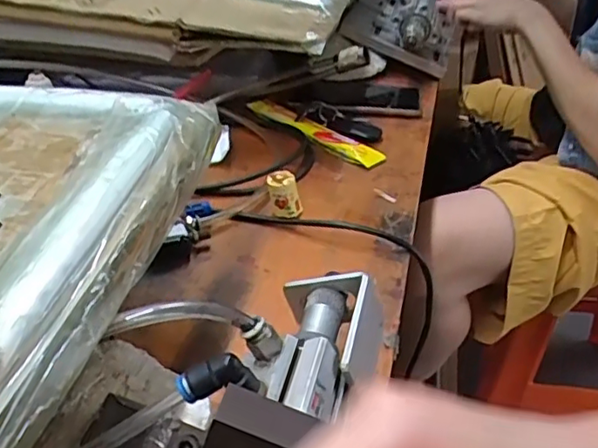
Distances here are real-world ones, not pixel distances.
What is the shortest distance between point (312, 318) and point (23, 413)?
0.17 metres

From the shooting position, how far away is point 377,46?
891 millimetres

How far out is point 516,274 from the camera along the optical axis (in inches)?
29.56

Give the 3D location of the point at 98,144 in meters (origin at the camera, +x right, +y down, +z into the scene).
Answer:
(-0.121, -0.048, 0.368)

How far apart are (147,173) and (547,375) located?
1.42 meters

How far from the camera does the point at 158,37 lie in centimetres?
65.5

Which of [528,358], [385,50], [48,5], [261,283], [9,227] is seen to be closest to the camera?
[9,227]

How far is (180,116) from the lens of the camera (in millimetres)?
401

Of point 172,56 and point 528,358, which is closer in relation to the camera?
point 172,56

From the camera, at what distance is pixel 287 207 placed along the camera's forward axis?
21.96 inches

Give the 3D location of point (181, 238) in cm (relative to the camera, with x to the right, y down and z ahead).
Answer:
(-9.7, 1.2, 50.4)

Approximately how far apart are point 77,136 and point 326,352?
215 mm

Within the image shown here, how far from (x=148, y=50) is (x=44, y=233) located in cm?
46.1

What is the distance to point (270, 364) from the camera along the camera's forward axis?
0.968 feet

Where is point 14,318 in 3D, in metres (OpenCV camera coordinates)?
(-0.111, 0.037, 0.237)

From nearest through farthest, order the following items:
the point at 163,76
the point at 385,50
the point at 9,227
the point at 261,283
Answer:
the point at 9,227 < the point at 261,283 < the point at 163,76 < the point at 385,50

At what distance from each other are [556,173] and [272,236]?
444 mm

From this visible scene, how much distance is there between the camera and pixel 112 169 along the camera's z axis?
329mm

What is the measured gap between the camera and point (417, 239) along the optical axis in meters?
0.72

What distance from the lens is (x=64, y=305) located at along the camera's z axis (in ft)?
0.83

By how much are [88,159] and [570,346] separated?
4.581ft

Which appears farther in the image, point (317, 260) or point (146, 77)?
point (146, 77)

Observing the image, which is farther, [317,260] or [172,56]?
[172,56]
